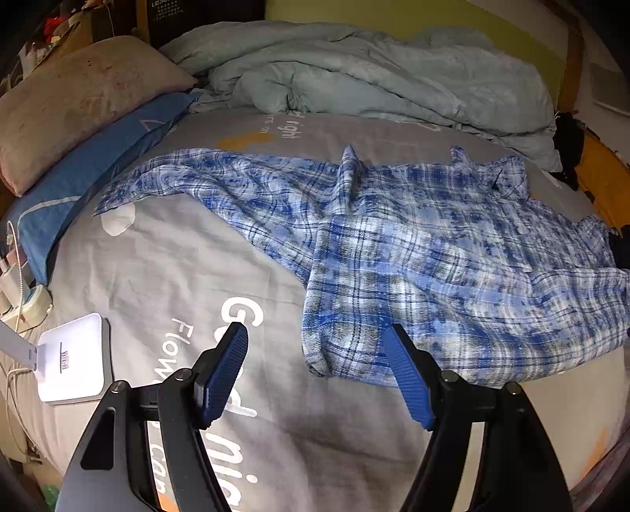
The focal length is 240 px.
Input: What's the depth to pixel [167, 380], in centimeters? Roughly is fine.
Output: 6cm from the camera.
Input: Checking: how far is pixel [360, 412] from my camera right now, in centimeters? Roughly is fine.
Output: 15cm from the camera.
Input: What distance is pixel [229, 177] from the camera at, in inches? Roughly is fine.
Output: Approximately 13in.
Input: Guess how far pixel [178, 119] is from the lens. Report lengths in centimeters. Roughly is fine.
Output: 53cm or so.
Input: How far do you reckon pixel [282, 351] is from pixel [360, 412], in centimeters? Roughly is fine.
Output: Roughly 7cm.
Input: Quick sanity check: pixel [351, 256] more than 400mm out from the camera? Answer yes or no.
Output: no
